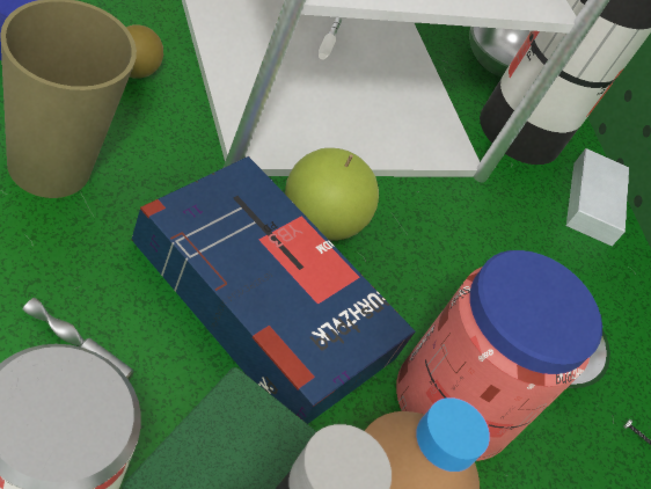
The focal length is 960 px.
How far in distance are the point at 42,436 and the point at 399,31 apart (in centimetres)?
55.2

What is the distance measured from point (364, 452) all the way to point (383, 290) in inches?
14.09

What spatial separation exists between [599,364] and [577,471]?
81 mm

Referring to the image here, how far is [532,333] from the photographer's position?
52.8 centimetres

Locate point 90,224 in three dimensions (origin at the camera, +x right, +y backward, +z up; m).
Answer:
(-0.155, -0.627, 0.013)

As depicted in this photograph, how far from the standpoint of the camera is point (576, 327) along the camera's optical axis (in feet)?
1.778

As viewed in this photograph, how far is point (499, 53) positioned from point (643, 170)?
0.349 meters

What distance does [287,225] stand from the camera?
0.633 meters

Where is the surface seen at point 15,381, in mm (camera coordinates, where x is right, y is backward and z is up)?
(-138, -424, -61)

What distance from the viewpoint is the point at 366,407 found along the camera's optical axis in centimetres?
61.2

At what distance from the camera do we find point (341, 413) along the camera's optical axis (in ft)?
1.978

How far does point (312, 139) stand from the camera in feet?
2.405

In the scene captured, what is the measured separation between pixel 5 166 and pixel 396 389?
29.8 cm

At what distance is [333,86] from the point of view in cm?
77.9

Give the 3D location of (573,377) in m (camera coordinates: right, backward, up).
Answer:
(0.138, -0.545, -0.074)

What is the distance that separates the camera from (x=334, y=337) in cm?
59.0

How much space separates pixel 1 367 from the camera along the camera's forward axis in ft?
1.401
